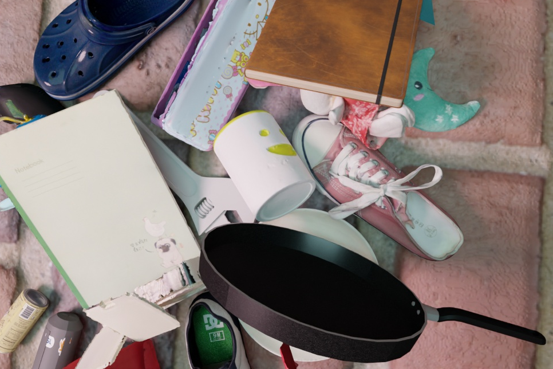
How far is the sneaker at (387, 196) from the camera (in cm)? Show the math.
Edges: (291, 142), (460, 228)
Actual span across the view: about 21.9 cm
Span in the image = sqrt((460 - 291)^2 + (228 - 142)^2) = 190 px
Focal length: about 530 px
Depth = focal length * actual span / span in the image = 530 * 21.9 / 190 = 61.1 cm
